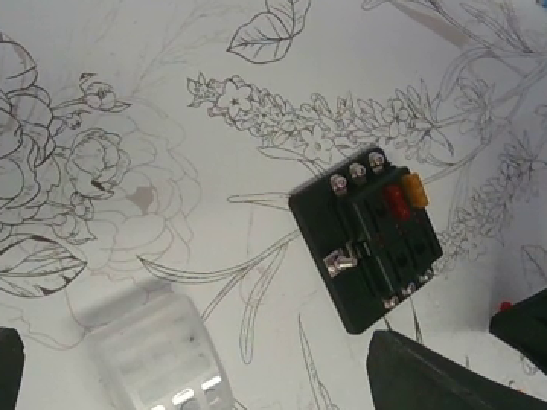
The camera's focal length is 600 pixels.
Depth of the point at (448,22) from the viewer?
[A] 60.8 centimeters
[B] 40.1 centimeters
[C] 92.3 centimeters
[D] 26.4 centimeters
B
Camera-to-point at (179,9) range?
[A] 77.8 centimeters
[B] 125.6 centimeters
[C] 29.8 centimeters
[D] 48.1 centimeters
C
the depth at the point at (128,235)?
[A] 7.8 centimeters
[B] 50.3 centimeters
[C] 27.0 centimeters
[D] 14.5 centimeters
C
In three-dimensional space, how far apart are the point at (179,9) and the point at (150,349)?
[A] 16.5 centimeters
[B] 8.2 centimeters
A
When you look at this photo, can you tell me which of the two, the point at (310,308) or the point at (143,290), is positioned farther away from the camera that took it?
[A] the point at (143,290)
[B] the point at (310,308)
B
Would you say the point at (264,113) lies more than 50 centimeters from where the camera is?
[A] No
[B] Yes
A
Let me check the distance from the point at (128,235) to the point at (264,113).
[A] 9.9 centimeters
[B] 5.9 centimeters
A
